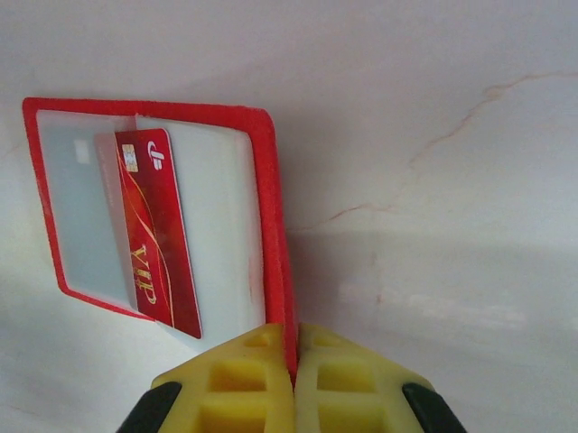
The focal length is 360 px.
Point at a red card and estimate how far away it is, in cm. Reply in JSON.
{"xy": [157, 241], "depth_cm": 14.2}
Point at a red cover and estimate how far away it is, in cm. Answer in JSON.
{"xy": [251, 121], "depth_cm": 11.3}
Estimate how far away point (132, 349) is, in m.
0.196
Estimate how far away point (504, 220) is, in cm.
10.6
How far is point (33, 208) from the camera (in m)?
0.198
